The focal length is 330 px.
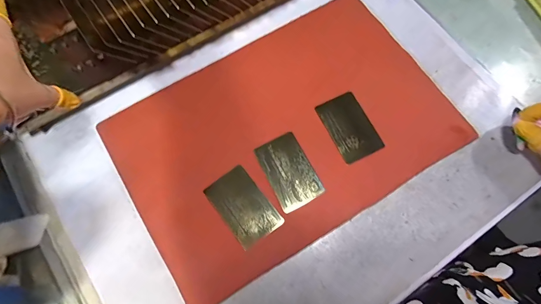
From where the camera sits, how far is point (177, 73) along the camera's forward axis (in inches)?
17.26

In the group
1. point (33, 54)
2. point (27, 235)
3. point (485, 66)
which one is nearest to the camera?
point (33, 54)

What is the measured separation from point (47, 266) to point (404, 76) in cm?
47.5

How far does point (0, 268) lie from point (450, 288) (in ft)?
1.44

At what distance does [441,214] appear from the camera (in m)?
0.37

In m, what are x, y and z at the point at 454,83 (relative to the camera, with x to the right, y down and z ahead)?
(0.240, -0.089, 0.423)

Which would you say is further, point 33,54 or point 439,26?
point 439,26

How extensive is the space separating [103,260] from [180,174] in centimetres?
12.5

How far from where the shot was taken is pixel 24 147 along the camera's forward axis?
0.42 m

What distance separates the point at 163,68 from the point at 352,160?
271mm

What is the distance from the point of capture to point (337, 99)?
0.41 metres

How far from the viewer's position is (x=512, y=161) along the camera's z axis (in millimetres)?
384

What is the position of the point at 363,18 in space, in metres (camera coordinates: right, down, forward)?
(0.127, -0.181, 0.448)

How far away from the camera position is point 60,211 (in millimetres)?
391

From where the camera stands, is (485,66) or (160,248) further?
(485,66)

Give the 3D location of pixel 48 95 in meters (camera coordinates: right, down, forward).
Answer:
(-0.190, -0.049, 0.295)

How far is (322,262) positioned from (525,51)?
1.297ft

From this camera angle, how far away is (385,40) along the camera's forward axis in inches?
17.12

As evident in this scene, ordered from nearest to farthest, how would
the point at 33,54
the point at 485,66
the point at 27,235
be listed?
the point at 33,54, the point at 27,235, the point at 485,66

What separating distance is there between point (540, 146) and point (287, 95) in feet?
0.94

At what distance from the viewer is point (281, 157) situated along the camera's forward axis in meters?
0.39

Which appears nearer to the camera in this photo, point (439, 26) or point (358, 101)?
point (358, 101)

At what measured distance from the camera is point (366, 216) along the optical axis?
37.2cm
